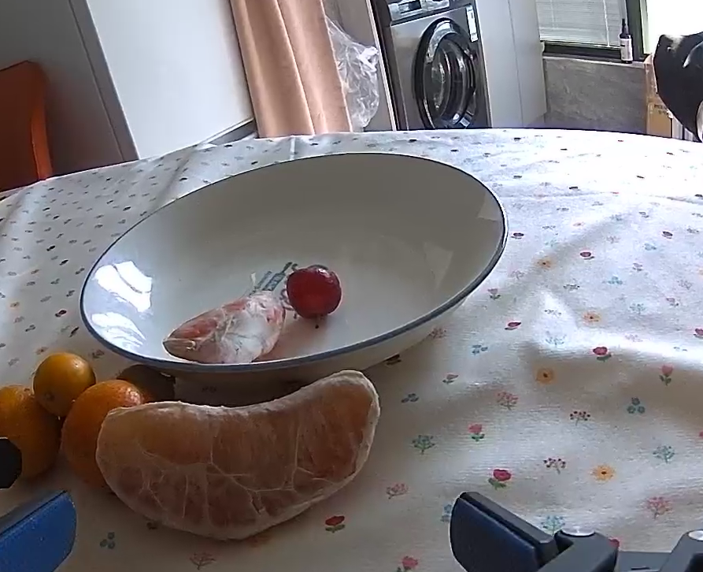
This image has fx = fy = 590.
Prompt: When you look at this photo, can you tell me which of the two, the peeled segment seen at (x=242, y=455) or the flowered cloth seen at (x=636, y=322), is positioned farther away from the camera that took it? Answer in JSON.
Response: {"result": "flowered cloth"}

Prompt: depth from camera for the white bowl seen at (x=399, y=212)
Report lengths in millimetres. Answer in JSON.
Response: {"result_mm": 322}

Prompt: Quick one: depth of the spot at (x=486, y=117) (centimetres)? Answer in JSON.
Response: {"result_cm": 211.1}

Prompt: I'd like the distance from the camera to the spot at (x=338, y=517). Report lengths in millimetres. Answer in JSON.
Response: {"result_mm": 178}

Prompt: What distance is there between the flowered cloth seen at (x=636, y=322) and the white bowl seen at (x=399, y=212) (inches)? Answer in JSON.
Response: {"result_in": 5.5}

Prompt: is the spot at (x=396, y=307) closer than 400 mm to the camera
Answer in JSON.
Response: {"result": true}

